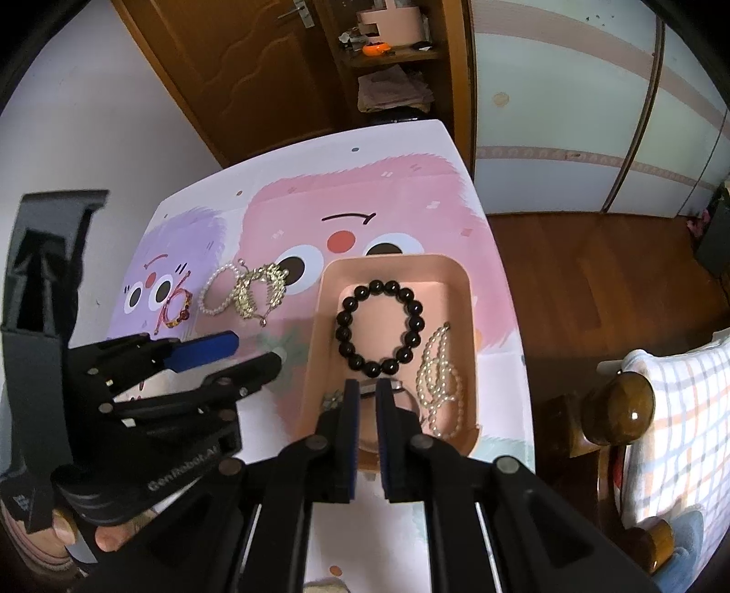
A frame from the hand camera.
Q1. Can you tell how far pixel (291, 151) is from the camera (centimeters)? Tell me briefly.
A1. Close to 44.1 centimetres.

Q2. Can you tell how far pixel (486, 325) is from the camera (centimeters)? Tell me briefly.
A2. Close to 24.0 centimetres.

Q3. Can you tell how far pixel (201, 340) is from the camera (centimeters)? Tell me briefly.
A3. Close to 16.0 centimetres.

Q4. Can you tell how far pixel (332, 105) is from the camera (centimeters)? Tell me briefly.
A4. Close to 112.3 centimetres.

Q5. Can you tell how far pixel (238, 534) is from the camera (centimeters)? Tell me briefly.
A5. Close to 4.9 centimetres.

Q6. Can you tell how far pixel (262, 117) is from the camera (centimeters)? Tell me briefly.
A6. Close to 113.3 centimetres.

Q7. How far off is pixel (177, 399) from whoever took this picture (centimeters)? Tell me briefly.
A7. Roughly 9.7 centimetres.

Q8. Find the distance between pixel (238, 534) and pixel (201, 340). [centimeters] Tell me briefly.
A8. ~14.0 centimetres

